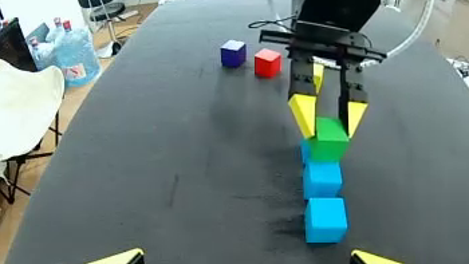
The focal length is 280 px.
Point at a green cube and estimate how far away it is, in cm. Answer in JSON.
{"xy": [330, 142], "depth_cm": 24.2}
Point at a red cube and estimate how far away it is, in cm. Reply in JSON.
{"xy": [267, 59], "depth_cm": 39.1}
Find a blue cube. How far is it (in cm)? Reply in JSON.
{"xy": [327, 212], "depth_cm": 22.7}
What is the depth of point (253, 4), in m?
0.642
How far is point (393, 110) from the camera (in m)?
0.361
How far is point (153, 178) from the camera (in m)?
0.290
